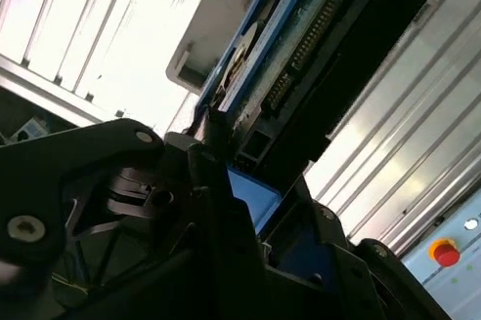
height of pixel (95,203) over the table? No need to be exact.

around 37 centimetres

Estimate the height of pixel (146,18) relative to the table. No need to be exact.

around 0 centimetres

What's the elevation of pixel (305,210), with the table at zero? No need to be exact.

around 35 centimetres

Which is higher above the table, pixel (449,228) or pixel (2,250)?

pixel (2,250)

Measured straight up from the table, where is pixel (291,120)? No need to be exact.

around 34 centimetres

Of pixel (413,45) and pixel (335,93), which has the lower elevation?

pixel (413,45)

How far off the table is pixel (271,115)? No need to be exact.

around 33 centimetres

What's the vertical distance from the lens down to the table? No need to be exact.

around 45 centimetres

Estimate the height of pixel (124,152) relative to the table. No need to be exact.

around 36 centimetres

